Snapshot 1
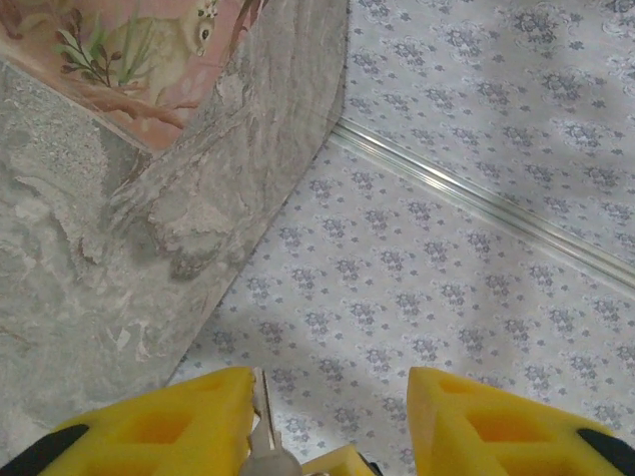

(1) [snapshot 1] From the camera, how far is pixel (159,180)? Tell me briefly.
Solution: Roughly 14.3 inches.
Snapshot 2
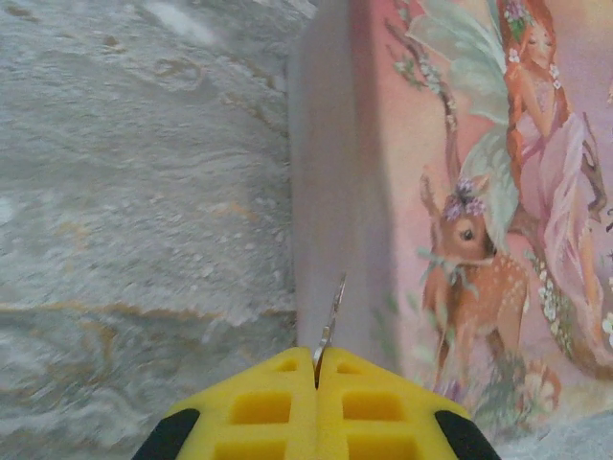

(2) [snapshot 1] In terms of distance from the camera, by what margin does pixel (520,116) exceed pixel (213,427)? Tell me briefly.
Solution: Around 19.7 inches deeper.
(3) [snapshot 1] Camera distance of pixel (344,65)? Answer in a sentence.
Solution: I'd estimate 25.7 inches.
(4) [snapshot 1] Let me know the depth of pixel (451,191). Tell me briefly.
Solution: Looks like 29.5 inches.
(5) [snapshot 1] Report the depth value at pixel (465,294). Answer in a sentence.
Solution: It's roughly 27.2 inches from the lens.
